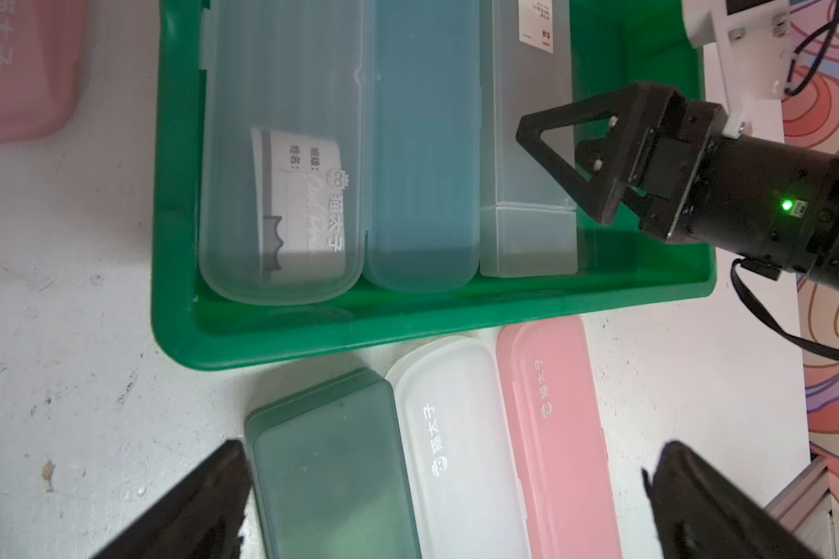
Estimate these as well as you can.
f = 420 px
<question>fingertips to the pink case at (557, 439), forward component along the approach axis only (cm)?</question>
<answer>13.5 centimeters</answer>
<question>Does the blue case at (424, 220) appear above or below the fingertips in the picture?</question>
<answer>above</answer>
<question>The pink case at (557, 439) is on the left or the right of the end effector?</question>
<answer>right</answer>
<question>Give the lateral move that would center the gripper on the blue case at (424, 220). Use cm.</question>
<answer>1.4 centimeters to the left</answer>
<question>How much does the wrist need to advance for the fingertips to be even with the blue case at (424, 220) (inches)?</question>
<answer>6.1 inches</answer>
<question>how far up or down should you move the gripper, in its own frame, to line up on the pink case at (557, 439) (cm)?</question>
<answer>16.5 centimeters down</answer>
